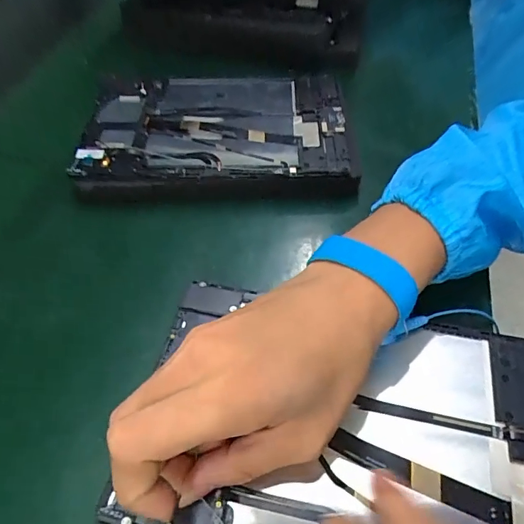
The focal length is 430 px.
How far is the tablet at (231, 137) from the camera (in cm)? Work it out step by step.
Endpoints: (76, 146), (354, 141)
Actual size ≈ 26.1 cm
Size in pixels = √((354 - 76)² + (146 - 141)²) = 278 px
Distance = focal length · actual size / size in pixels = 430 · 26.1 / 278 = 40.4 cm
